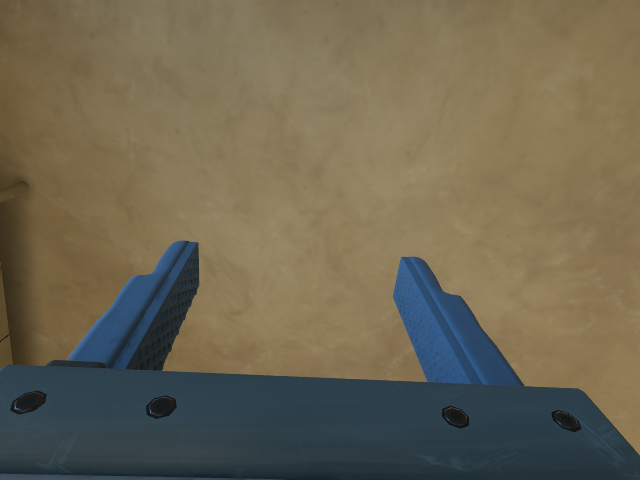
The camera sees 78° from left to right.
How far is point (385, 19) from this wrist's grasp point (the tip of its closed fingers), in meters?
0.99

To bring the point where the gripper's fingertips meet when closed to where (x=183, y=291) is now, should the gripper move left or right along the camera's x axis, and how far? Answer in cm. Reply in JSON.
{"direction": "left", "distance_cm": 3.9}

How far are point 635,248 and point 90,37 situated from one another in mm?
1661

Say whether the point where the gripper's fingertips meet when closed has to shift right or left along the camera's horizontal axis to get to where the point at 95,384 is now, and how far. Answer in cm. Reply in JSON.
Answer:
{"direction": "left", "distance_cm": 3.1}

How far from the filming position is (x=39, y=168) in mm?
1371

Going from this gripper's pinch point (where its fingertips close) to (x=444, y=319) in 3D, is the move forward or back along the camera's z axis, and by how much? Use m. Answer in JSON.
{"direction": "back", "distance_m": 0.041}

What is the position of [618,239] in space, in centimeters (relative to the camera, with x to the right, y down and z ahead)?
(84.6, -0.1, 112.1)

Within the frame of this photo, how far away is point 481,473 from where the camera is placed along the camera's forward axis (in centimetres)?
6.0

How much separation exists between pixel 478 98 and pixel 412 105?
6.50 inches

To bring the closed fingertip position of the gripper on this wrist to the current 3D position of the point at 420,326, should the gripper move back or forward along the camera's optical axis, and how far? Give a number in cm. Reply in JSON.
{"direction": "back", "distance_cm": 2.9}

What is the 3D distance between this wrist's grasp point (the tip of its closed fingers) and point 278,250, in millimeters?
1195

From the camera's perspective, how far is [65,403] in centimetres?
6.4

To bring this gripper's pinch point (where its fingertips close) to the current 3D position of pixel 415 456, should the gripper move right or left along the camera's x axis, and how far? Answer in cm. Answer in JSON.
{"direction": "right", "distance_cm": 2.3}

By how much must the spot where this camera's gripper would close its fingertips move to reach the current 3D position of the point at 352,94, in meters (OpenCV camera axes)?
(0.096, -0.405, 0.905)

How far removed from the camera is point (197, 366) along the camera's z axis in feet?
5.61

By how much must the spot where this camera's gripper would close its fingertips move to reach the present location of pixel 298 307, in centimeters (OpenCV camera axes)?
(-7.1, 23.5, 128.9)

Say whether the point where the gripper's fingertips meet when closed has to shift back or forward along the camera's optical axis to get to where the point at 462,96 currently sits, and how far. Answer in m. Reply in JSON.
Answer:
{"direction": "forward", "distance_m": 0.858}

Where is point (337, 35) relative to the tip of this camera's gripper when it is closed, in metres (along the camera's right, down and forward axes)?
(0.053, -0.533, 0.845)

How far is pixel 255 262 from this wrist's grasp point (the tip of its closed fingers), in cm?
125.0

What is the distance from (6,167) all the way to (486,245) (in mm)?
1645
